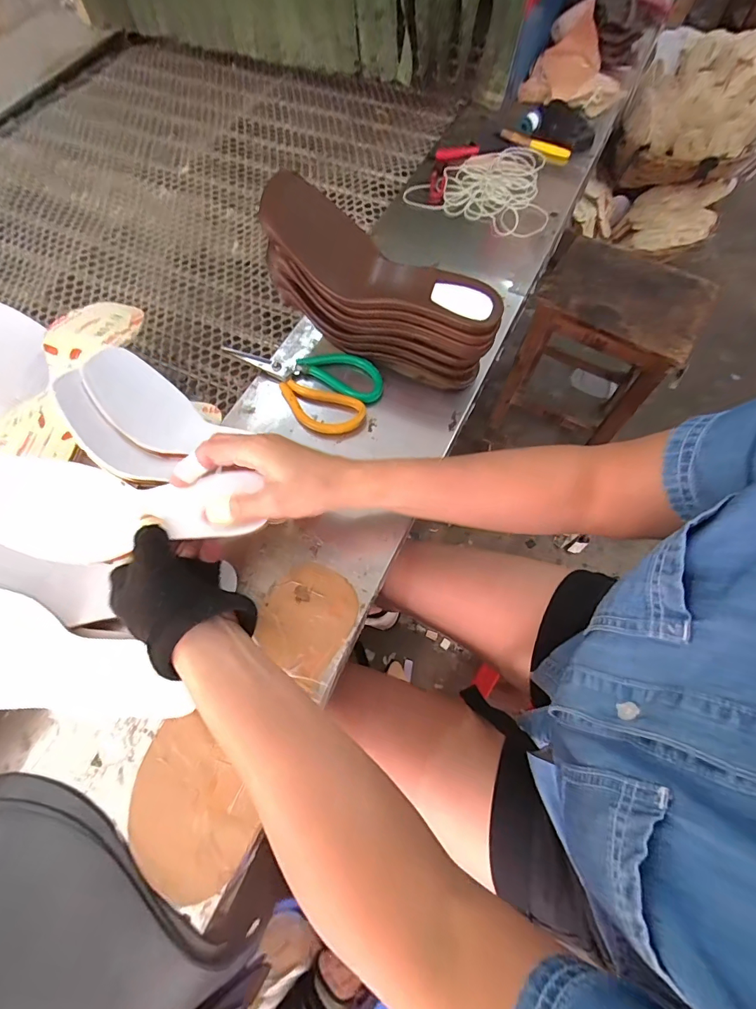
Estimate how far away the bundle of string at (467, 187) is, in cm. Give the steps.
Opposite edges: (402, 200), (538, 190)
True span ~ 20.2 cm
Apparent span = sqrt((538 - 402)**2 + (200 - 190)**2) = 136 px
Focal length ~ 420 px
Depth = focal length * true span / apparent span = 420 * 20.2 / 136 = 62.4 cm
